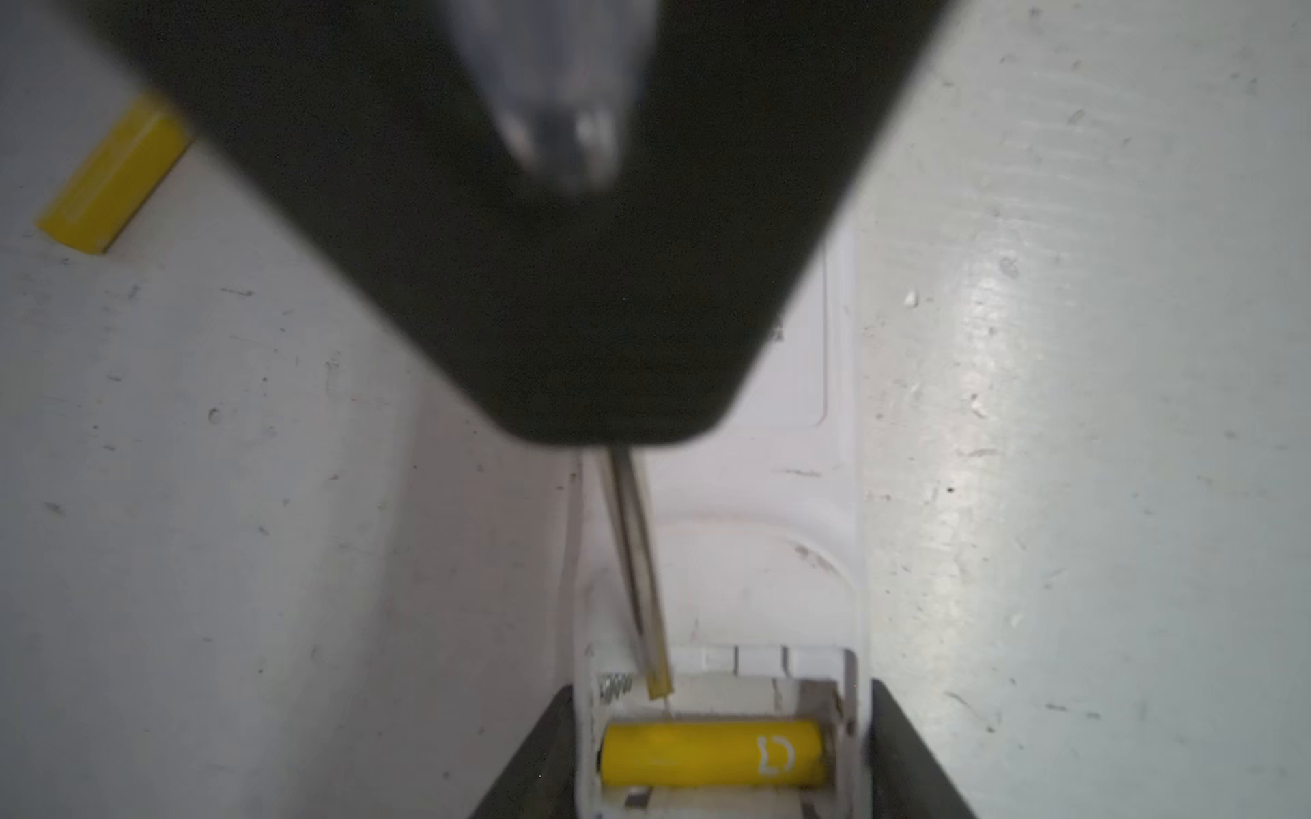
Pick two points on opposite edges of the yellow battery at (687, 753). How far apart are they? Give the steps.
Real span ≈ 4.0 cm
Edges: (601, 754), (824, 753)
Span in the image = √((824 − 601)² + (754 − 753)²) = 223 px
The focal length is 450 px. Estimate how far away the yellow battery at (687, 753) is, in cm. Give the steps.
Depth = focal length × real span / span in the image = 450 × 4.0 / 223 = 8.1 cm
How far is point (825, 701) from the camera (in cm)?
8.4
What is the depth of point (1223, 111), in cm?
10.1
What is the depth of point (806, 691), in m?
0.085
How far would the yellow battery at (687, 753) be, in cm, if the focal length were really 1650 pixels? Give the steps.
Depth = focal length × real span / span in the image = 1650 × 4.0 / 223 = 29.6 cm
